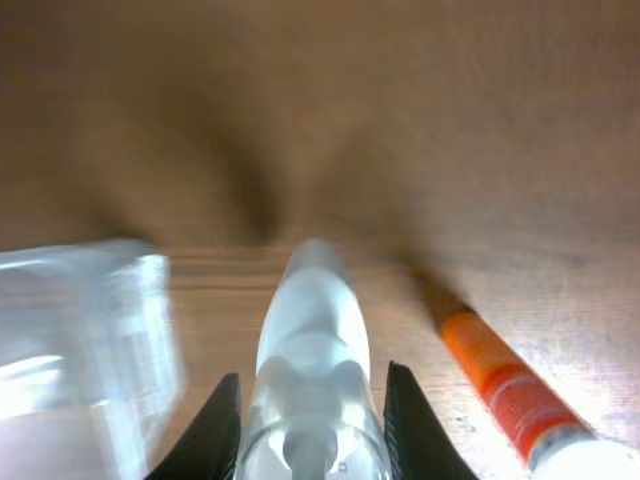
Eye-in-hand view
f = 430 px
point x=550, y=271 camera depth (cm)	27
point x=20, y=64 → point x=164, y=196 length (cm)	12
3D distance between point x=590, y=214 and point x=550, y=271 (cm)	4
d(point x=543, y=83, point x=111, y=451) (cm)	37
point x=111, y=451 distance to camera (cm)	30
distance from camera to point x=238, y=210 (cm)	27
